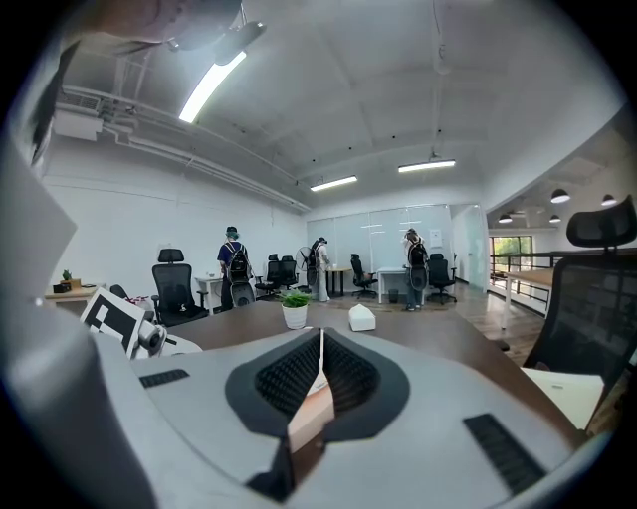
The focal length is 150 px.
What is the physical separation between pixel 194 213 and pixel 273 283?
2351 millimetres

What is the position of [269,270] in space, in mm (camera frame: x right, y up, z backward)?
(-1395, -438, -3800)

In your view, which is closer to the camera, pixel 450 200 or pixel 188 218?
pixel 188 218

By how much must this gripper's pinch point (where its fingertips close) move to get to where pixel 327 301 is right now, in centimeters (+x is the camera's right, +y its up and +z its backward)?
(13.9, -107.8, -336.5)

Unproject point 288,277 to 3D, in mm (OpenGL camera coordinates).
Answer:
(-964, -667, -4136)

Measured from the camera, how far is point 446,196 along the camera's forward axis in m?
3.137

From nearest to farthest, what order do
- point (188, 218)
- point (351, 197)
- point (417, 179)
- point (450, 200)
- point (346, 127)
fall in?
1. point (188, 218)
2. point (346, 127)
3. point (450, 200)
4. point (417, 179)
5. point (351, 197)

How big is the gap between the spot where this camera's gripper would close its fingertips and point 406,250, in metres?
2.997

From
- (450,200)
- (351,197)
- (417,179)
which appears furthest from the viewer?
(351,197)

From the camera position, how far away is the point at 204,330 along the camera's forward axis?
1.567 ft

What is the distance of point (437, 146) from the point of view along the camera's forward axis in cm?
243.0

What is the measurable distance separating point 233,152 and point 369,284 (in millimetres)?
4653

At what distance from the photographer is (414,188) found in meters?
3.551

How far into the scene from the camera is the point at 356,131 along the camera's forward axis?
8.807 feet

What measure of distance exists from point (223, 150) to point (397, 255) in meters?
5.087

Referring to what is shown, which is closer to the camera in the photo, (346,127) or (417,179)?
(346,127)

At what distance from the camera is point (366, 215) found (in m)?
4.209

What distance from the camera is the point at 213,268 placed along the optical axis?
8.870 ft

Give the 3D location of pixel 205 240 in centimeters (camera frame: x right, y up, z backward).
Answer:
(-237.0, 28.8, -259.2)

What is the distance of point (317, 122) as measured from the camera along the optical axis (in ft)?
8.084

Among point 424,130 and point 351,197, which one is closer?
point 424,130

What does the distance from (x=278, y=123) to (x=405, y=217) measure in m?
3.757

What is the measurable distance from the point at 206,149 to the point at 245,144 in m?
0.905

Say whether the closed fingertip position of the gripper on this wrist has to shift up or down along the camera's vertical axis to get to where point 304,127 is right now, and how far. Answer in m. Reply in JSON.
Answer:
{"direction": "up", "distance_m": 2.710}

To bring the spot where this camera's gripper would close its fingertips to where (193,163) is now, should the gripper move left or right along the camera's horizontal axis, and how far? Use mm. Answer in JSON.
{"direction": "left", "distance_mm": 2251}

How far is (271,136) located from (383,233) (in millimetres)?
3651

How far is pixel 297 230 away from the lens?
5.062m
